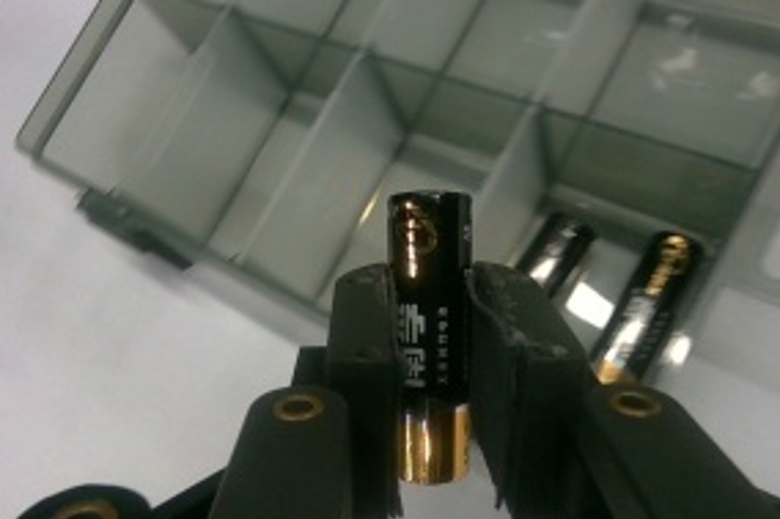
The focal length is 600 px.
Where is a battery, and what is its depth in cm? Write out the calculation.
Location: (432, 336)
Edges: (429, 190), (429, 484)
Apparent size = 484 - 190 = 294 px
Actual size ≈ 4.3 cm
Depth = focal length × actual size / apparent size = 600 × 4.3 / 294 = 8.8 cm
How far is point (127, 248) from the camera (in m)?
0.216
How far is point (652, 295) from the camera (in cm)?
14.4
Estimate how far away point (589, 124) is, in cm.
12.9
